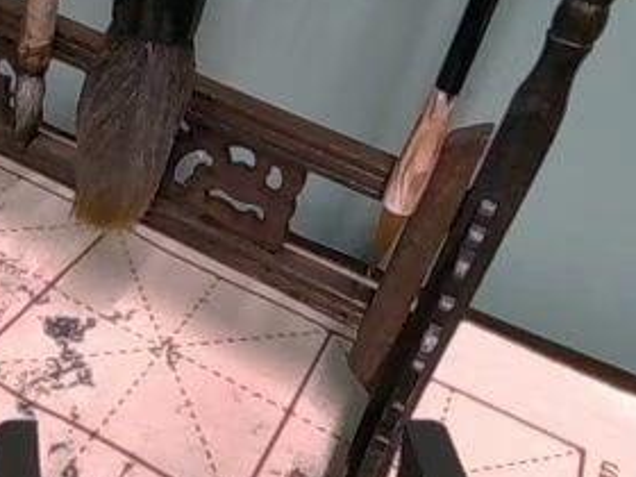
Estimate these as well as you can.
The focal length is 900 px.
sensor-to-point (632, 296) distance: 38.7 cm
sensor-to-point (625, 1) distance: 33.2 cm
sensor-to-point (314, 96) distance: 38.0 cm
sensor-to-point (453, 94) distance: 23.0 cm
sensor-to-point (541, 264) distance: 38.9 cm
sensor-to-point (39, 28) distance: 25.7 cm
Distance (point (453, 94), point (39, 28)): 12.3 cm
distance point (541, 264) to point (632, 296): 3.7 cm
